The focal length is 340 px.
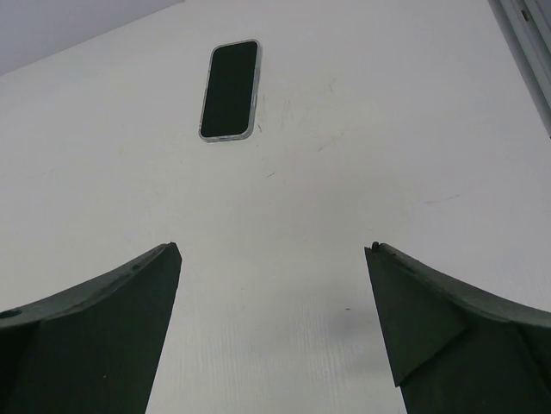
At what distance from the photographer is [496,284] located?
0.968ft

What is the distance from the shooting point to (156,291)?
4.69 inches

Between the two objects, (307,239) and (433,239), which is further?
(307,239)

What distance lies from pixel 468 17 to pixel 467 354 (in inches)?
17.42

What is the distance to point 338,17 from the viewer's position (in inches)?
17.57

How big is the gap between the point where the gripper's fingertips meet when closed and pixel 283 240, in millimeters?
222

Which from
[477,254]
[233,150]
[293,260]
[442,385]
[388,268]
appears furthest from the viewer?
[233,150]

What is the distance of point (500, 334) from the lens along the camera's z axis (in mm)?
64

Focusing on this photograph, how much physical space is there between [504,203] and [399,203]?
0.095 metres

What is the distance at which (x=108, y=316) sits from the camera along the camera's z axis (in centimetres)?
8.5

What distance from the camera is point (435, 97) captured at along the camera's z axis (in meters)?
0.369

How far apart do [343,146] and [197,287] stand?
23.3cm

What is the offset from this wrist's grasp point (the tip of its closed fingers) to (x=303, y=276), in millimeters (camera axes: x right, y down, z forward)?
(29, 52, 202)

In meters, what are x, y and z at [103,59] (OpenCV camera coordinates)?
(-0.302, -0.260, 0.579)

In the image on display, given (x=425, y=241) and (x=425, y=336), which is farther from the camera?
(x=425, y=241)

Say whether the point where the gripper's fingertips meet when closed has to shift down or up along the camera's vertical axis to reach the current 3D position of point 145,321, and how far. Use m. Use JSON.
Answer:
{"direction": "down", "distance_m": 0.019}

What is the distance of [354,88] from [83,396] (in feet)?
1.323

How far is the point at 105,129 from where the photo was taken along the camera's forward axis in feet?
1.703

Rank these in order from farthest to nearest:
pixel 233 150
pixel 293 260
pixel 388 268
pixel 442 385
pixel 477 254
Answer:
pixel 233 150
pixel 293 260
pixel 477 254
pixel 388 268
pixel 442 385

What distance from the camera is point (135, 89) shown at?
0.527m

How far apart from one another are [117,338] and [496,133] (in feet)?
1.244

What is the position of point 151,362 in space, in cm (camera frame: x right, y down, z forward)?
(-4.3, 5.3, 11.5)

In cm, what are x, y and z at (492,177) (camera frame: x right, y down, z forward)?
(21.1, -3.1, 32.4)

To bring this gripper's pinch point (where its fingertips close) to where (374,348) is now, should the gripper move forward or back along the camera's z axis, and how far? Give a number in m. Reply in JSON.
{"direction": "forward", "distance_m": 0.159}

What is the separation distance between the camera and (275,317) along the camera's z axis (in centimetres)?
34.6

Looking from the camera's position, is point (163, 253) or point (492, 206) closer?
point (163, 253)

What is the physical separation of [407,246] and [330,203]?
9.1 cm
